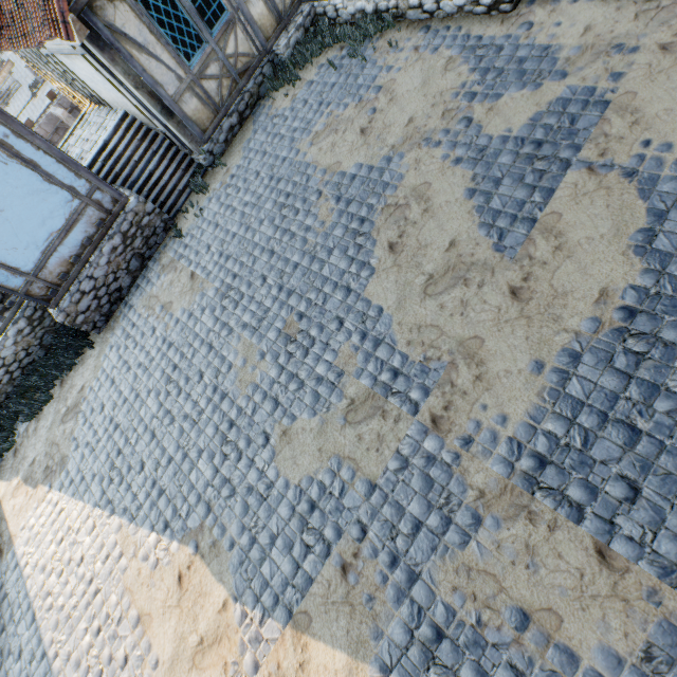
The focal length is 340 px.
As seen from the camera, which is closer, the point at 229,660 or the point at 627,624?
the point at 627,624

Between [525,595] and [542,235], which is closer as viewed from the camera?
[525,595]

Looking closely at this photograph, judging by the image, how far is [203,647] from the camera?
15.7 feet

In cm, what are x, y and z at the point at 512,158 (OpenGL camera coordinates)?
(262, 272, -511)

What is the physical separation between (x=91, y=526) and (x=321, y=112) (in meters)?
9.57

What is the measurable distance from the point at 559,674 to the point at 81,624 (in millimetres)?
7208

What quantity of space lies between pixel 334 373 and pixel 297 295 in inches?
66.2

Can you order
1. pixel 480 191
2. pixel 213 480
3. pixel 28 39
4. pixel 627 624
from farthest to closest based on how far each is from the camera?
pixel 28 39, pixel 213 480, pixel 480 191, pixel 627 624

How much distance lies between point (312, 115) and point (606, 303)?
6.79m

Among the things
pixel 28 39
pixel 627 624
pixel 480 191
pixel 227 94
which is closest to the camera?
pixel 627 624

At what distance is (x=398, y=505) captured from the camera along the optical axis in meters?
4.29

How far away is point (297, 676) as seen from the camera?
13.7 ft

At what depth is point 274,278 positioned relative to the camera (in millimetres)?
6422

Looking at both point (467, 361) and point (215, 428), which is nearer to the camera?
point (467, 361)

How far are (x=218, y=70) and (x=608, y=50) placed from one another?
24.6 ft

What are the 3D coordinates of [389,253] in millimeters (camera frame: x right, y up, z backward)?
(834, 1385, -5504)

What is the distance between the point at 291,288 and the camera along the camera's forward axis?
617 centimetres

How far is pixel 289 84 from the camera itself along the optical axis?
26.8 ft

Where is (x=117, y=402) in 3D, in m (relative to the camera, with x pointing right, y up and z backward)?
(-4.72, -1.37, -7.25)

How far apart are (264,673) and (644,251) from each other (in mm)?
7021

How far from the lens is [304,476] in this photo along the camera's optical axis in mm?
4938

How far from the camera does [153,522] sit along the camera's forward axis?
230 inches

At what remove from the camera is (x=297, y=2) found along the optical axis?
827 cm
